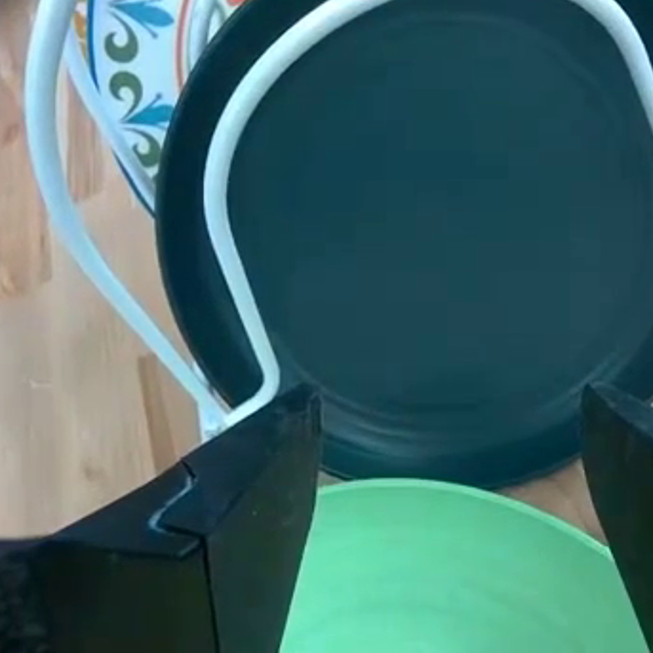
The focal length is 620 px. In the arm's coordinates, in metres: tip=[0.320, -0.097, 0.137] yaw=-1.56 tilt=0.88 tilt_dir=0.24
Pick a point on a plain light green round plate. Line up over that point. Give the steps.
Plain light green round plate: pixel (444, 570)
Where the gripper would land: (547, 530)
Gap right in the picture ≈ -0.034 m
Gap up in the picture ≈ -0.015 m
Picture right, in the arm's axes = (cos(yaw), sin(yaw)) = (cos(-1.56), sin(-1.56)) = (0.011, -1.000)
Picture up, in the arm's axes = (-sin(yaw), cos(yaw)) = (1.000, 0.011)
Move = gap right * picture right + gap up * picture up = -0.034 * (0.011, -1.000) + (-0.015) * (1.000, 0.011) = (-0.015, 0.034) m
Goal = tip + move = (0.320, -0.097) + (-0.015, 0.034) = (0.305, -0.063) m
Distance to move = sqrt((-0.015)^2 + 0.034^2) = 0.037 m
Lined up to begin with (within 0.02 m)? 0.037 >= 0.02, so no
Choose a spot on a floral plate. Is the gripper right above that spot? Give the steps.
Floral plate: pixel (136, 4)
Where the gripper would land: (547, 530)
Gap right in the picture ≈ -0.109 m
Gap up in the picture ≈ 0.152 m
Picture right, in the arm's axes = (cos(yaw), sin(yaw)) = (cos(-1.56), sin(-1.56)) = (0.011, -1.000)
Picture up, in the arm's axes = (-sin(yaw), cos(yaw)) = (1.000, 0.011)
Move = gap right * picture right + gap up * picture up = -0.109 * (0.011, -1.000) + 0.152 * (1.000, 0.011) = (0.151, 0.111) m
Goal = tip + move = (0.320, -0.097) + (0.151, 0.111) = (0.471, 0.014) m
Distance to move = sqrt(0.151^2 + 0.111^2) = 0.187 m
Lined up (within 0.02 m)? 0.187 >= 0.02, so no
